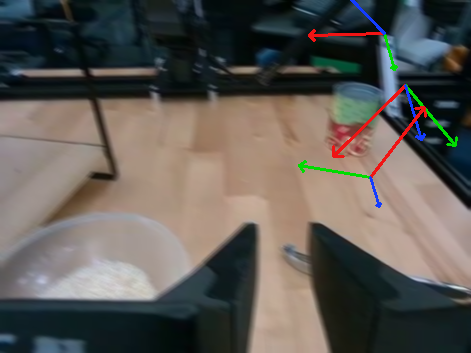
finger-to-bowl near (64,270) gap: 0.236 meters
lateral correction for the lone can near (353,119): 0.122 meters right
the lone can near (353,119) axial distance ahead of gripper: 0.324 meters
